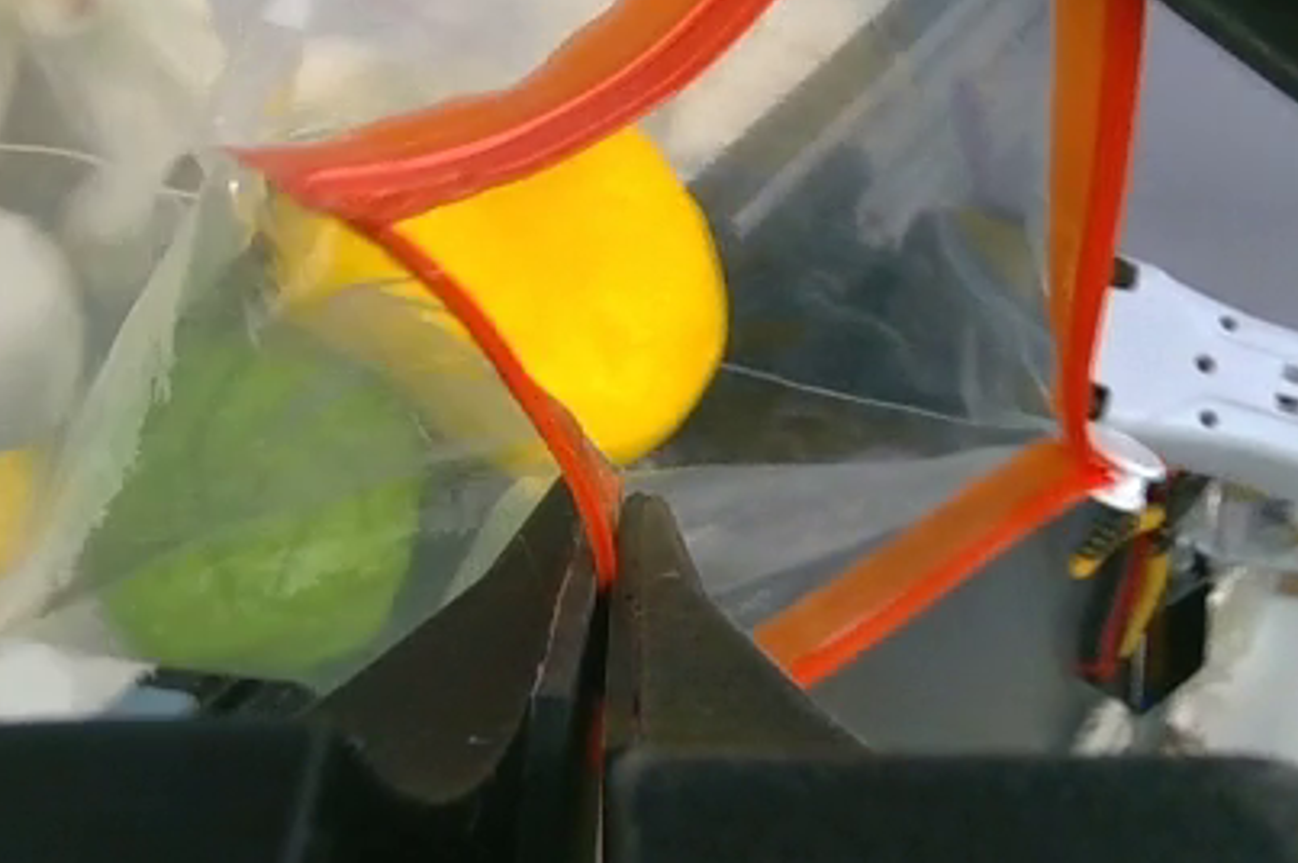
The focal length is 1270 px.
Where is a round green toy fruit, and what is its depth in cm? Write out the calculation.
Pixel: (252, 542)
Endpoints: (202, 668), (334, 357)
Size in the image = sqrt((334 - 202)^2 + (668 - 357)^2) = 338 px
Real size ≈ 6.7 cm
Distance from the camera = focal length * real size / size in the image = 1270 * 6.7 / 338 = 25.2 cm
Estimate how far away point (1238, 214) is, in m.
0.716
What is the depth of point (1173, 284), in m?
0.418
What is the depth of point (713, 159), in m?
0.512
